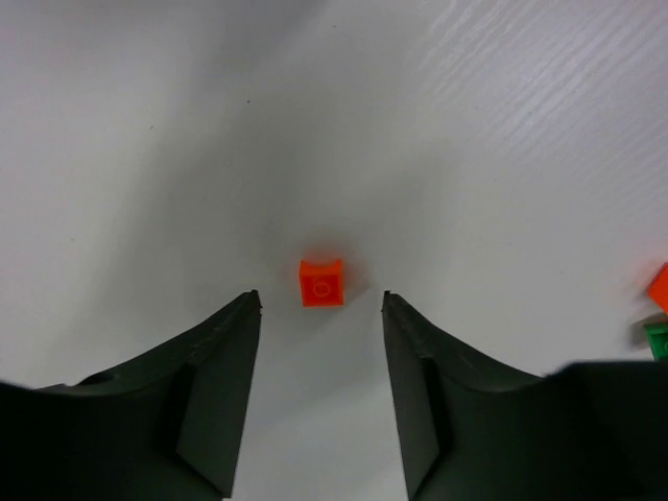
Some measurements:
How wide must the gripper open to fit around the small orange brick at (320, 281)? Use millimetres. ~16 millimetres
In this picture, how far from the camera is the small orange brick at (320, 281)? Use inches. ~6.1 inches
